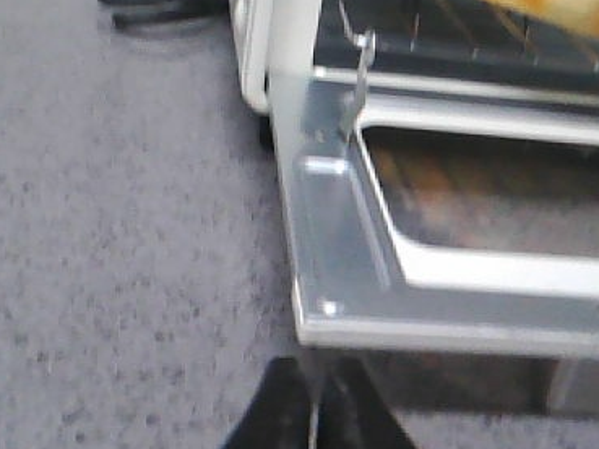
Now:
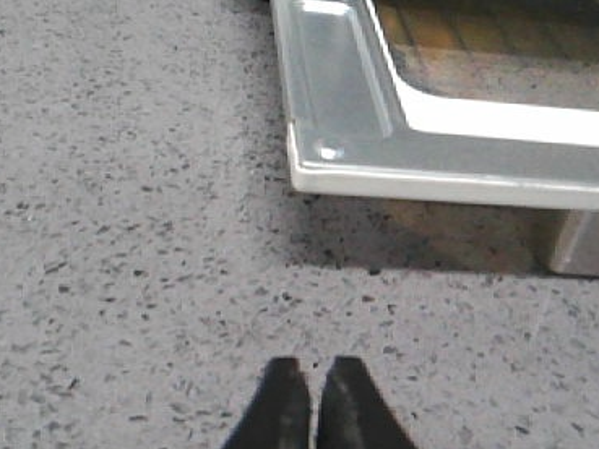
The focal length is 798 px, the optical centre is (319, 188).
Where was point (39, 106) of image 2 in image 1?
[59, 258]
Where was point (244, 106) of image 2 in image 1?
[251, 252]
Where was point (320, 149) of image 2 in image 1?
[323, 305]
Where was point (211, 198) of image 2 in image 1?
[221, 345]
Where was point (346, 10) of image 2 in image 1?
[346, 168]
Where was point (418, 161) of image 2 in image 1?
[413, 309]
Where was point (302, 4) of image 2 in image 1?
[305, 163]
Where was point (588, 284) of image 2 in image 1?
[583, 423]
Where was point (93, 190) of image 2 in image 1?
[109, 340]
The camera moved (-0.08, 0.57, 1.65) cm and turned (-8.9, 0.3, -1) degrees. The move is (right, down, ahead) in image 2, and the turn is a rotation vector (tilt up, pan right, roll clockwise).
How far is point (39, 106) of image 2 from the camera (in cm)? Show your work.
Same point in image 1: (59, 258)
Lens distortion: small
Without the rotation = (59, 258) rotated by (8.9, -0.3, 1) degrees = (55, 129)
Shift in y = 129 - 106 = 23 px
Pixels from centre = 129 - 188 = -59 px
Depth = (focal length * move down - pixels from centre * move ahead) / shift = (798 * 0.57 - (-59) * 1.65) / 23 = (454.86 - (-97.35)) / 23 = 552.21 / 23 = 24.0 cm
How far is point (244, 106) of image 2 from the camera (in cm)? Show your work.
Same point in image 1: (251, 252)
Lens distortion: small
Without the rotation = (251, 252) rotated by (8.9, -0.3, 1) degrees = (247, 127)
Shift in y = 127 - 106 = 21 px
Pixels from centre = 127 - 188 = -61 px
Depth = (focal length * move down - pixels from centre * move ahead) / shift = (798 * 0.57 - (-61) * 1.65) / 21 = (454.86 - (-100.65)) / 21 = 555.51 / 21 = 26.5 cm
